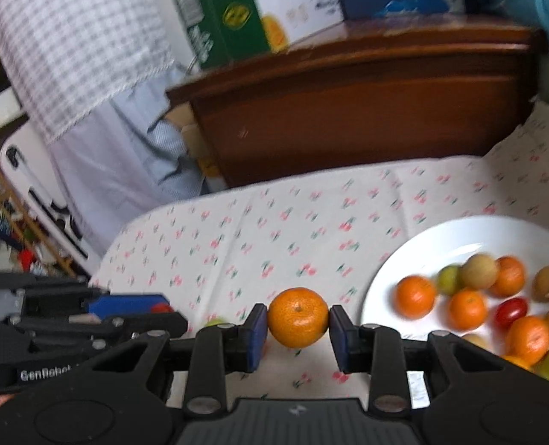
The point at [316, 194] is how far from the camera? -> 14.5 in
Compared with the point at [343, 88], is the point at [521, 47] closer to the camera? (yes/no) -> yes
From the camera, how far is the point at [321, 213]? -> 13.5 in
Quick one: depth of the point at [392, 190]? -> 13.1 in
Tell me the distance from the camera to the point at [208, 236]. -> 15.0 in
